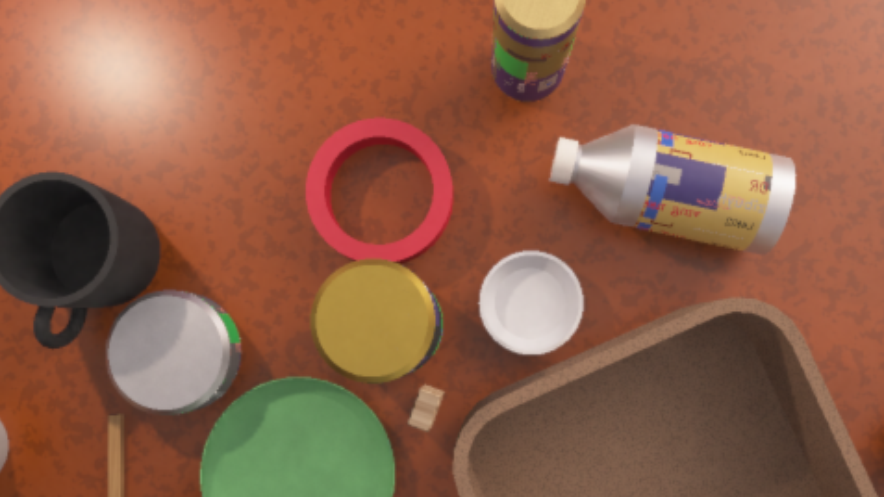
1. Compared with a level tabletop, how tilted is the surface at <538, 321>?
0°.
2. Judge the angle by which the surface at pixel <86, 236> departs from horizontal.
0°.
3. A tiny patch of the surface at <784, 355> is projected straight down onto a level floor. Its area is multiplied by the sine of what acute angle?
0°.
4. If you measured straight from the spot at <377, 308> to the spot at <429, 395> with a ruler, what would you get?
9 cm.
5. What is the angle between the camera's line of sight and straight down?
7°.
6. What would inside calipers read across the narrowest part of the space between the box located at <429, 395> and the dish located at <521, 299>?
5 cm.
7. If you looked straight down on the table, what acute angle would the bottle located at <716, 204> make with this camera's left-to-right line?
13°.
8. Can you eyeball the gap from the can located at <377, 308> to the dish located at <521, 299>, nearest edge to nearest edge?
3 cm.
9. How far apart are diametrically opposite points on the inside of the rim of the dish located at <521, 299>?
7 cm.
